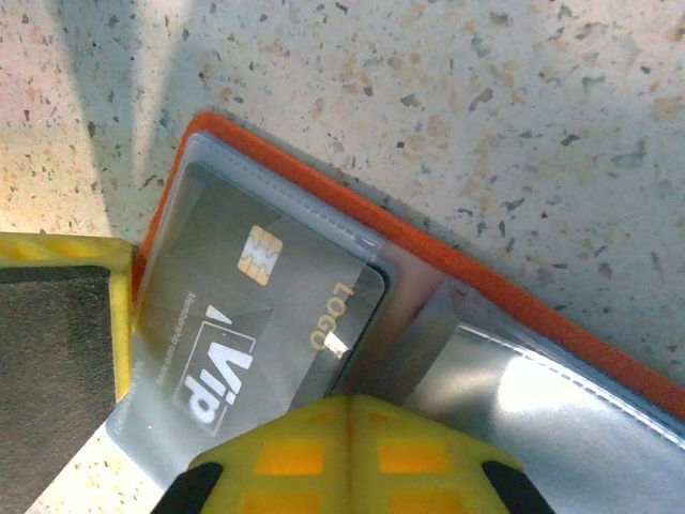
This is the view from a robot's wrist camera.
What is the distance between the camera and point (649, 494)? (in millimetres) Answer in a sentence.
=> Relative to the camera, point (649, 494) sits at a depth of 73 millimetres.
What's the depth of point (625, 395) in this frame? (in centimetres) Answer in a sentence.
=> From the lens, point (625, 395) is about 7.3 centimetres away.
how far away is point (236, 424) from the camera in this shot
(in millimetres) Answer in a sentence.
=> Along the camera's viewing axis, point (236, 424) is 105 millimetres out.
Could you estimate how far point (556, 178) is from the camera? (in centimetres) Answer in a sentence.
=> Point (556, 178) is at a depth of 7.5 centimetres.
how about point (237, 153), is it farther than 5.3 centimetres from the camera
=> Yep.
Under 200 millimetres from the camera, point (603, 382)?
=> Yep.
